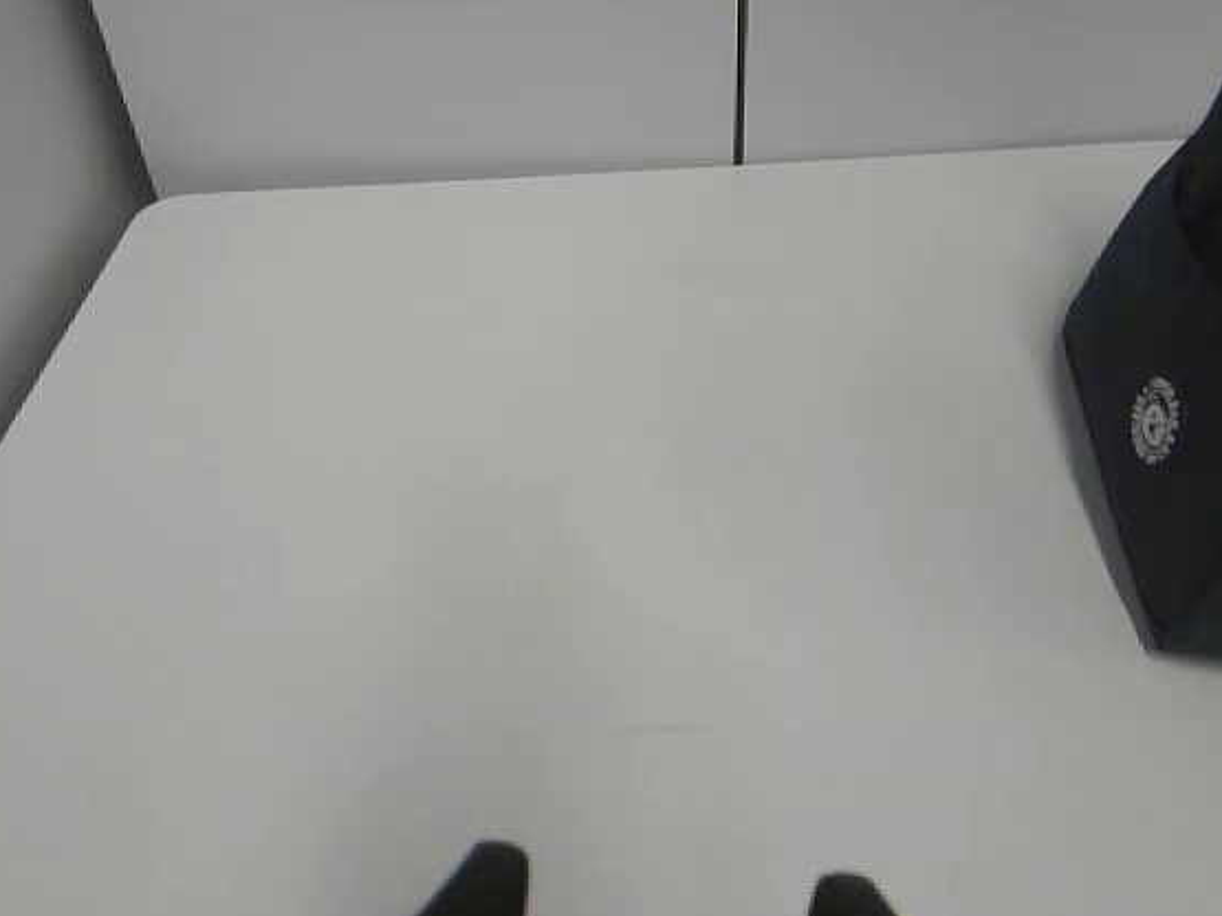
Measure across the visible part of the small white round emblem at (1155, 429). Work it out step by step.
Actual size ≈ 3.5 cm
Edge pixels: (1155, 377), (1155, 465)
Apparent size = 465 - 377 = 88 px
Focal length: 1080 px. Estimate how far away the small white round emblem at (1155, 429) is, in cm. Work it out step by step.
Depth = focal length · actual size / apparent size = 1080 · 3.5 / 88 = 43.0 cm
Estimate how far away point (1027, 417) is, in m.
0.52
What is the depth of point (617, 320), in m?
0.59
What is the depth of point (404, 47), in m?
0.65
